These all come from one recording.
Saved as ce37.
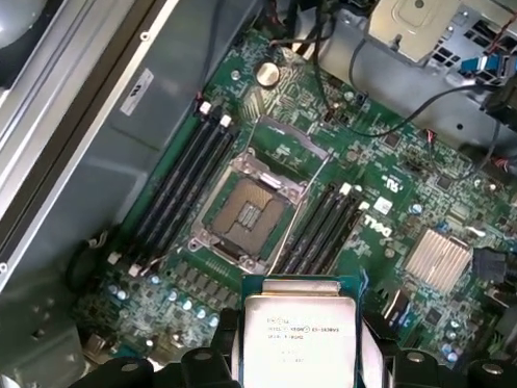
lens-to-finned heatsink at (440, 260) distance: 34.3 centimeters.
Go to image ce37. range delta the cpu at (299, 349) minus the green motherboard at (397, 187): -21.9 centimeters.
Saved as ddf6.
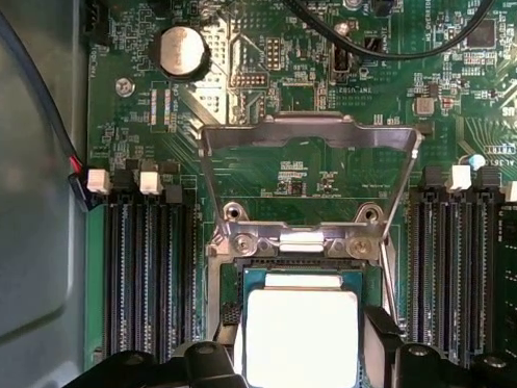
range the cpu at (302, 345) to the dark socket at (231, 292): 3.9 centimeters.
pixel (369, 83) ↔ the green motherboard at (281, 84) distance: 3.7 centimeters.
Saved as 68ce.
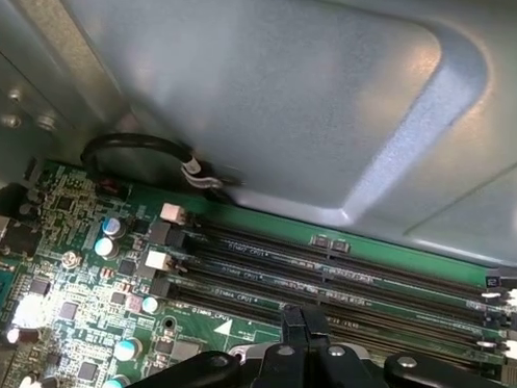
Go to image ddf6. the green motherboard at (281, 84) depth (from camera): 17.2 centimeters.
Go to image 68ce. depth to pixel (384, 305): 17.6 centimeters.
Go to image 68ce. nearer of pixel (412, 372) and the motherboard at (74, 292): Pixel (412, 372).
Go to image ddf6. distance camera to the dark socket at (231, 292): 16.9 centimeters.
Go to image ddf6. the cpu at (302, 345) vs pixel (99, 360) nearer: The cpu at (302, 345).
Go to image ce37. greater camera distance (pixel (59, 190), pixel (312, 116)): Pixel (312, 116).
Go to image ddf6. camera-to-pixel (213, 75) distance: 17.4 centimeters.
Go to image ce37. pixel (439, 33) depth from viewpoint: 27.8 centimeters.
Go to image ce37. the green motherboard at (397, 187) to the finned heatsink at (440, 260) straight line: 7.2 centimeters.
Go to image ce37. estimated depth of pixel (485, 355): 30.9 centimeters.
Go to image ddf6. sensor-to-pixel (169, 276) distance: 17.0 centimeters.
